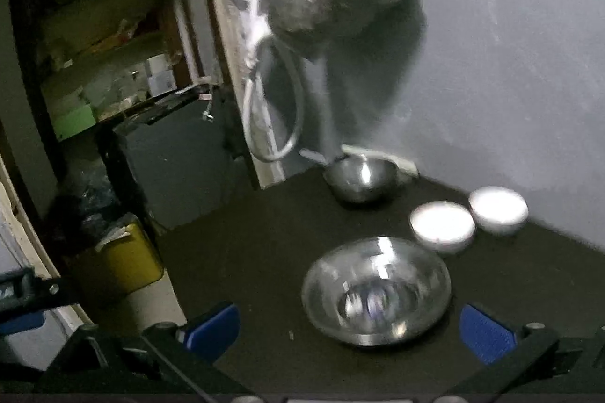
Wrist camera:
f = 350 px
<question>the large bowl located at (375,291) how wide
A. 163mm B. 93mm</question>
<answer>A</answer>
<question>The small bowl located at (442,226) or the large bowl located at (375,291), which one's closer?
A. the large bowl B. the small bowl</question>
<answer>A</answer>
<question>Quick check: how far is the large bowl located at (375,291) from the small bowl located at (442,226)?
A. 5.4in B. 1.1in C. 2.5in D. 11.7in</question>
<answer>A</answer>
